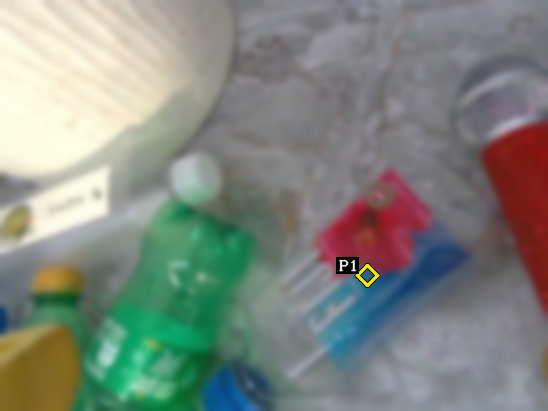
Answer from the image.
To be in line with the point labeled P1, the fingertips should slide 25 millimetres right.
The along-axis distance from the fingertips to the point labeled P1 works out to 98 millimetres.
